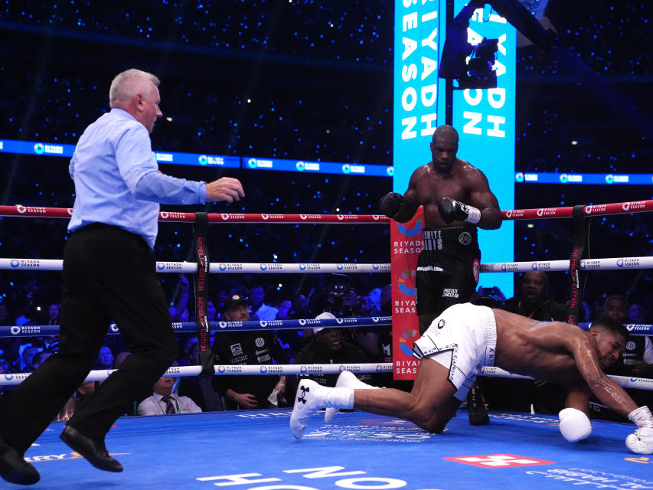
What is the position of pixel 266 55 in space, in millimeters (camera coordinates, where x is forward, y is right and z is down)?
(14494, -1169, -3666)

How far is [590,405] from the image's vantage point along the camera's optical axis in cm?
352

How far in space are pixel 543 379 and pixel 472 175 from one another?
1038 millimetres

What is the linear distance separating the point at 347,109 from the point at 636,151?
6552 millimetres

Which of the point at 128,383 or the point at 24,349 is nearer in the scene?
the point at 128,383

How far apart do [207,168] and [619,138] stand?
9.52 m

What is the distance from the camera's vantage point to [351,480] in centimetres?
186

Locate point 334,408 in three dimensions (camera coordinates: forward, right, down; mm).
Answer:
(2650, 27, 579)

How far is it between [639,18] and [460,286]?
1561 centimetres

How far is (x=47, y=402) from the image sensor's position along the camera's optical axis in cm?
194

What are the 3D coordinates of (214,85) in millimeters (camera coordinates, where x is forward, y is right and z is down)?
(15322, -2283, -3261)

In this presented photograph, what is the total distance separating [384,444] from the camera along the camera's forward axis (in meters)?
2.51

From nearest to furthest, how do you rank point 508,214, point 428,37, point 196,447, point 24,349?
1. point 196,447
2. point 508,214
3. point 24,349
4. point 428,37

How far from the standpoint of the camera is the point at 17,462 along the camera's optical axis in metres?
1.83

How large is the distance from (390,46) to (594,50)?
177 inches

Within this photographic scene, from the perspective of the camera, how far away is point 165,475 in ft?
6.45

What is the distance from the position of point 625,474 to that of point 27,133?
12.2 metres

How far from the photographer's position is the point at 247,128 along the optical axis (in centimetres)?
1484

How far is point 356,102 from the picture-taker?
16.3m

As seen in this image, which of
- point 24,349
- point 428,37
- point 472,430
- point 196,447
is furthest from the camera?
point 428,37

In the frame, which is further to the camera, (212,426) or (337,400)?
(212,426)

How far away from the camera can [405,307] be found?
354 centimetres

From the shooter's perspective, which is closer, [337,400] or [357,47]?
[337,400]
